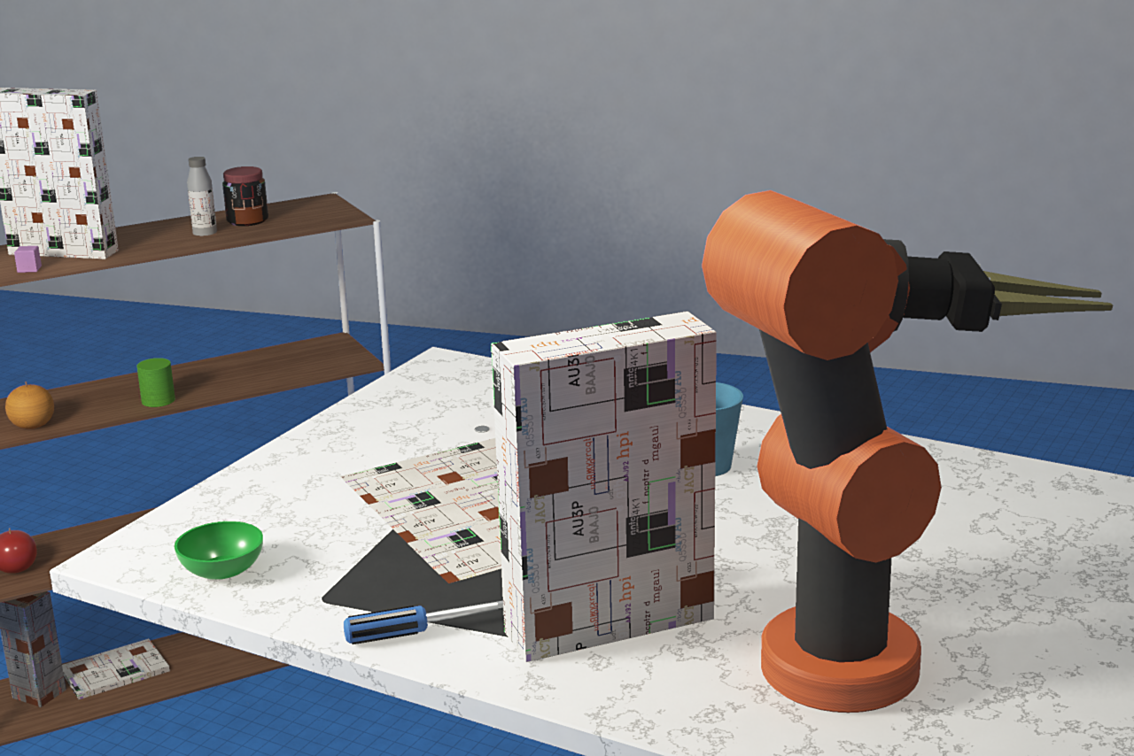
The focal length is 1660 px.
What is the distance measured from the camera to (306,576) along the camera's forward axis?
5.589 feet

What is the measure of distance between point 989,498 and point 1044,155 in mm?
2713

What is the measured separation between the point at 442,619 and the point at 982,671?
0.51m

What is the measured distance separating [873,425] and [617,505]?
10.22 inches

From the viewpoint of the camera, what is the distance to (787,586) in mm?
1658

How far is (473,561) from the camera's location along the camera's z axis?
1720 mm

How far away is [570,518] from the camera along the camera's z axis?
1499mm

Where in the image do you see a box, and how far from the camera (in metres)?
(606, 482), 1.500 metres

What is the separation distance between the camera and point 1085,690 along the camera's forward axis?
4.831ft

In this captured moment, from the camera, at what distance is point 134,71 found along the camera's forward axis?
5063mm

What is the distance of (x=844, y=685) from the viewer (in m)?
1.44

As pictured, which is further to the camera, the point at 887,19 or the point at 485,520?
the point at 887,19

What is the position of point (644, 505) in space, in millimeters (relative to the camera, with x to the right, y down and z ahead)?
(71, 118, 1524)

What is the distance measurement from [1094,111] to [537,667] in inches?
125.56

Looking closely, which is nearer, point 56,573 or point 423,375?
point 56,573

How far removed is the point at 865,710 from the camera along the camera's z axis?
4.740 feet

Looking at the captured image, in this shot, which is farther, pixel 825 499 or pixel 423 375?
pixel 423 375

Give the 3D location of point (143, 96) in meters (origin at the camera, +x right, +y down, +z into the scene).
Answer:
(-1.300, -0.866, 5.086)
